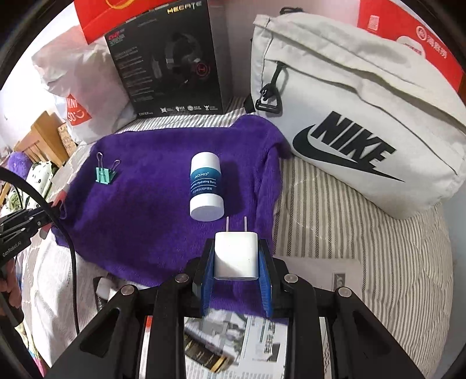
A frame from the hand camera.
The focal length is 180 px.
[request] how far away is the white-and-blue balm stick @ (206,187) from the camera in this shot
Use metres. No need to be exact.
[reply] 0.18 metres.
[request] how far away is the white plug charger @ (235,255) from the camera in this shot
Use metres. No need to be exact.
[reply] 0.10 metres.
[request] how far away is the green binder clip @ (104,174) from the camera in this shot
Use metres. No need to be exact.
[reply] 0.24 metres.
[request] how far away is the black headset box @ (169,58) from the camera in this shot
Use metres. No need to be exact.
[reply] 0.22 metres.
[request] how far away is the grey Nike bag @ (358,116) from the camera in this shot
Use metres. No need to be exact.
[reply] 0.14 metres.
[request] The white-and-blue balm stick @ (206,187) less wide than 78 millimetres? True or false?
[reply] True.
